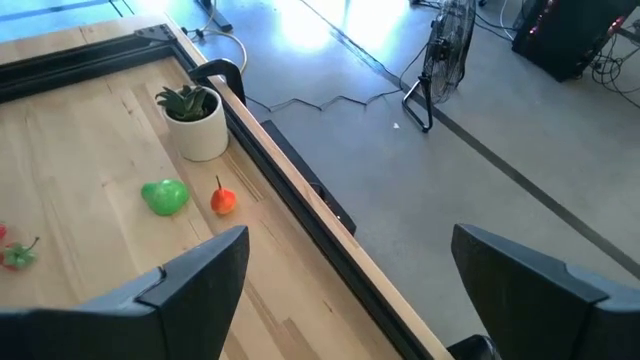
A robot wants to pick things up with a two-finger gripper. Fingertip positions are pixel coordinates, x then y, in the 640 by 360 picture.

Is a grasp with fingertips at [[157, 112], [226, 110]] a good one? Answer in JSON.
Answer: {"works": true}

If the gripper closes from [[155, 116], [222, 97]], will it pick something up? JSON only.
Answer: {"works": true}

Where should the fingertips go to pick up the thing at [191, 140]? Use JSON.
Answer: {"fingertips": [[158, 122], [227, 106]]}

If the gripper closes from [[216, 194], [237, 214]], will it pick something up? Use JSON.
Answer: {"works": true}

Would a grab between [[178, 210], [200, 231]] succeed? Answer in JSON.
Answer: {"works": false, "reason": "misses"}

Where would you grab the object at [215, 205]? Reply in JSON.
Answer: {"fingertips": [[203, 212], [244, 199]]}

